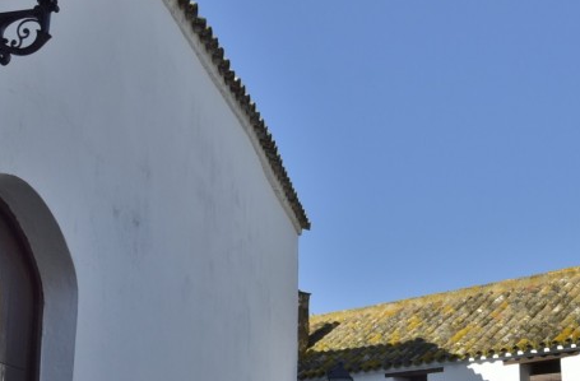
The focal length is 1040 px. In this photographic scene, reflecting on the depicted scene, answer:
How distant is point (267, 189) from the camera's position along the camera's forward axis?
489 inches

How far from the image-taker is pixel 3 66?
5274 millimetres

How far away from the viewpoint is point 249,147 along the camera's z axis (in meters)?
11.4

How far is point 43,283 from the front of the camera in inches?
240

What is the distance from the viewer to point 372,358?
1878 centimetres

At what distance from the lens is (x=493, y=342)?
57.1ft

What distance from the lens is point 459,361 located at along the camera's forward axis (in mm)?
17543

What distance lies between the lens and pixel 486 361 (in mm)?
17242
